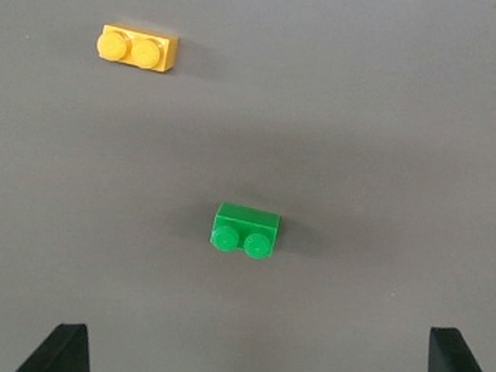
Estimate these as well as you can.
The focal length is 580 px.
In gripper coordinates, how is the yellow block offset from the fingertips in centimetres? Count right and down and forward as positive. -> [-13.5, -9.9, +37.2]
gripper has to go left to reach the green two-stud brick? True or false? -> true
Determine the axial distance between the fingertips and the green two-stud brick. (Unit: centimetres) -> 39.5
